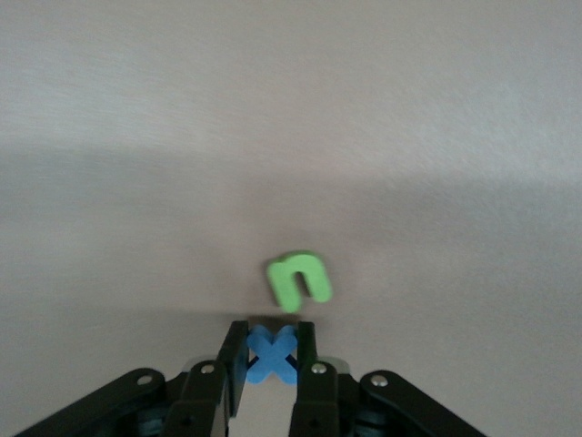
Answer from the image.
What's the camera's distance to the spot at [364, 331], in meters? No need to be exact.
The depth of the spot at [364, 331] is 0.17 meters.
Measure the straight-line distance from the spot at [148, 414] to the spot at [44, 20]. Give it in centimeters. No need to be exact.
Measured in 3D, the distance from the spot at [148, 414] to the spot at [44, 20] is 16 centimeters.
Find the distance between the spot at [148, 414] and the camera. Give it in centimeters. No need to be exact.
The spot at [148, 414] is at a depth of 11 centimeters.
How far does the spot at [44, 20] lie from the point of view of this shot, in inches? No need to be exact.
The camera sees the spot at [44, 20] at a depth of 6 inches.
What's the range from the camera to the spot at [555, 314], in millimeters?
From the viewpoint of this photo, the spot at [555, 314] is 165 millimeters away.
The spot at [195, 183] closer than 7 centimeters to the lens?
No
